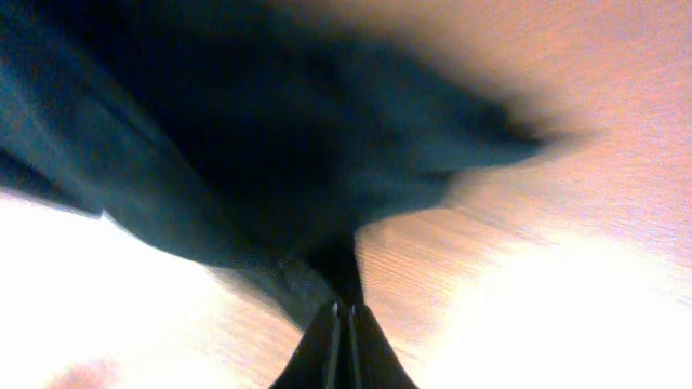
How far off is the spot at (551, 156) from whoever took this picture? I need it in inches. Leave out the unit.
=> 6.4
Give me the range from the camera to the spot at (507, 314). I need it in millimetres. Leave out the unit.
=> 178
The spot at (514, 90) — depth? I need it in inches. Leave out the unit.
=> 6.4
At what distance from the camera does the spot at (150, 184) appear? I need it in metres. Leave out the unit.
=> 0.200
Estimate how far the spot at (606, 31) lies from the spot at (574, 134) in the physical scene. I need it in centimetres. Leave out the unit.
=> 4.5
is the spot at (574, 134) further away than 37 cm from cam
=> no
